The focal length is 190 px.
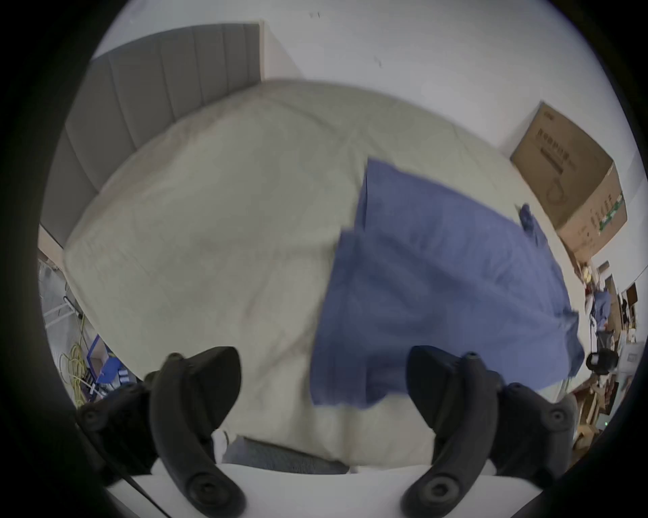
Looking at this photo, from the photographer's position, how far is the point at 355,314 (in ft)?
0.530

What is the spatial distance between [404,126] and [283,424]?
0.572m

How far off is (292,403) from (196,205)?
0.249 metres

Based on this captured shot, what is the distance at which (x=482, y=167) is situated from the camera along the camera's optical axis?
1.130 ft

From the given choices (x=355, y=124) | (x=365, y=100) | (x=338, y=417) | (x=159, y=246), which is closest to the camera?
(x=338, y=417)

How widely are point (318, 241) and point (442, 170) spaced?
0.944 feet

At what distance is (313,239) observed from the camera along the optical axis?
19.4cm

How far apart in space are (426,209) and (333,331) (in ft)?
0.660

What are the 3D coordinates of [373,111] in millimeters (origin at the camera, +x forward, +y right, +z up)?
(399, 129, 392)

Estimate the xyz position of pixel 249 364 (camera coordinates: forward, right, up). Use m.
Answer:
(0.134, -0.061, -0.085)

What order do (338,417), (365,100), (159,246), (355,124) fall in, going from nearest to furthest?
1. (338,417)
2. (159,246)
3. (355,124)
4. (365,100)

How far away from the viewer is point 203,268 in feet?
0.557

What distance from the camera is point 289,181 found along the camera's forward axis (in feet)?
0.764

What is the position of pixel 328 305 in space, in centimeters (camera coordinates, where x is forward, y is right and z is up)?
(16.4, 0.4, -4.0)

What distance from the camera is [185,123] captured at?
0.353 meters

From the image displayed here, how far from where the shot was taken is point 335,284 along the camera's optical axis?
0.570ft

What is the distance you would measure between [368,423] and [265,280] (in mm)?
160

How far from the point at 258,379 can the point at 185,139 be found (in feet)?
1.582

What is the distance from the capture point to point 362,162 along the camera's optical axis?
266 mm

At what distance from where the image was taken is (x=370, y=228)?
206mm

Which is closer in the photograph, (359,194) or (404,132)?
(359,194)

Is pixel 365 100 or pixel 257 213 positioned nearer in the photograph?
pixel 257 213

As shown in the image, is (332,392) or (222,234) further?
(222,234)
